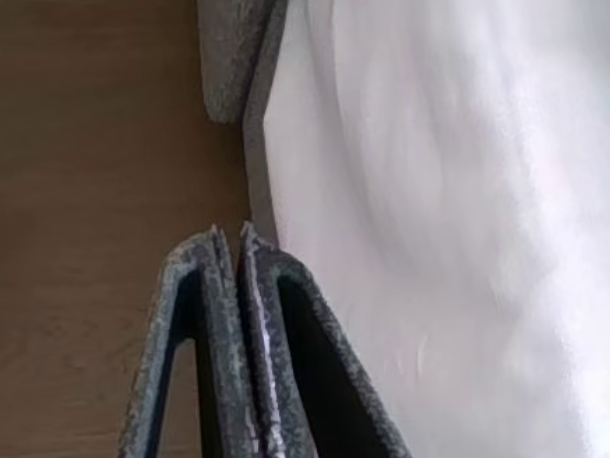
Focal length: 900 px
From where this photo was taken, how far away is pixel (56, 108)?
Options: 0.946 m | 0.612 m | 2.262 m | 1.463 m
0.946 m
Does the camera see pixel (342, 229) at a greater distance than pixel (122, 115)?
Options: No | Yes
No
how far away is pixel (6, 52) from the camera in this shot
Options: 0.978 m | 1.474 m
0.978 m
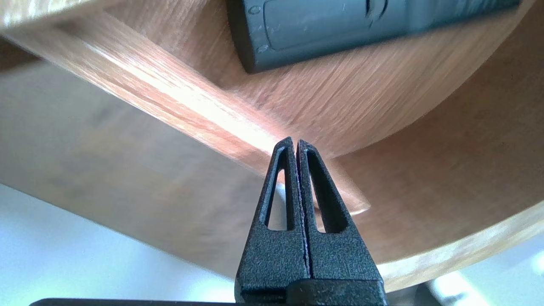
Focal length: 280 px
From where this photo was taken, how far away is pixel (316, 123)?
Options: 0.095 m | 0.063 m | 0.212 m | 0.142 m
0.212 m
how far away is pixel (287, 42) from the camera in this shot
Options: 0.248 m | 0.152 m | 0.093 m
0.152 m
